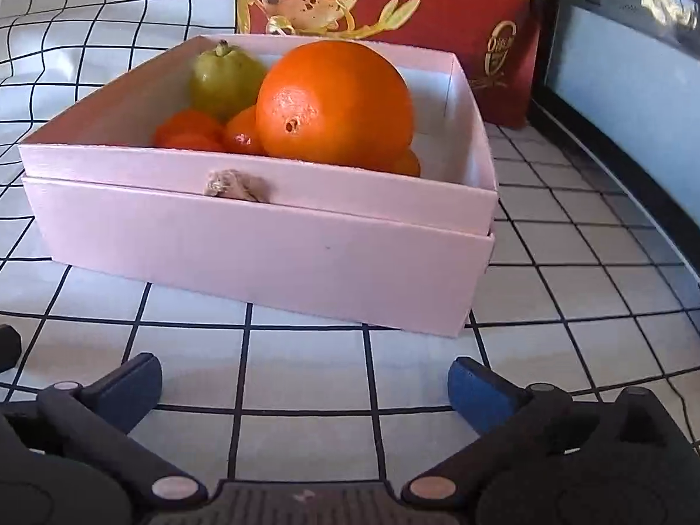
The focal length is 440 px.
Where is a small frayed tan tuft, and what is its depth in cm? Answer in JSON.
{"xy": [237, 184], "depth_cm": 14.6}
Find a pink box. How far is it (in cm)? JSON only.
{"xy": [263, 248], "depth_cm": 15.9}
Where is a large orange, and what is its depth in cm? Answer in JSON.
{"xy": [335, 104], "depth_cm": 16.4}
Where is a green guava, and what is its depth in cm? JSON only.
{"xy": [226, 81], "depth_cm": 25.5}
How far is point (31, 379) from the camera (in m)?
0.150
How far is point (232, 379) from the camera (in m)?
0.157
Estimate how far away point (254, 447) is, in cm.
13.6
